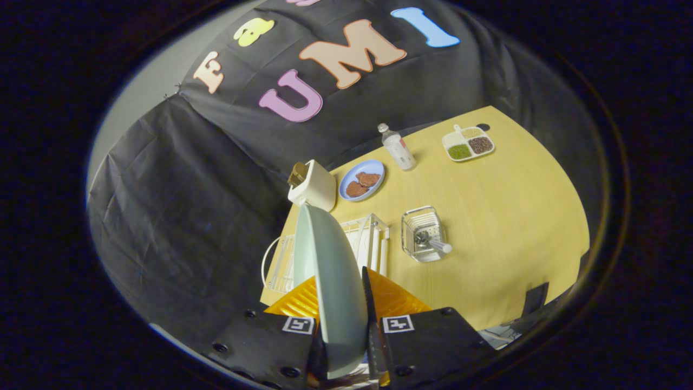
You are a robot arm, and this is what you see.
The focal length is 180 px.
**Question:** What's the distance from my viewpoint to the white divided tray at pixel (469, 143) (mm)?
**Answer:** 440

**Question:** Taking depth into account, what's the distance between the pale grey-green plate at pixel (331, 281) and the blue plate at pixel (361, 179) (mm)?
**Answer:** 616

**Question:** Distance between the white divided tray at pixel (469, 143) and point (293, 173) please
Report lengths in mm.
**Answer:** 672

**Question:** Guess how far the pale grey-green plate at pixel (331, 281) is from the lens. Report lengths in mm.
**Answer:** 82

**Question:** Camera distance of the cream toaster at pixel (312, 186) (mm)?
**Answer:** 638

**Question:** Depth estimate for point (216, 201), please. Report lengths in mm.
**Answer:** 773

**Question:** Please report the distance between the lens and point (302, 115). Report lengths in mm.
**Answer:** 802

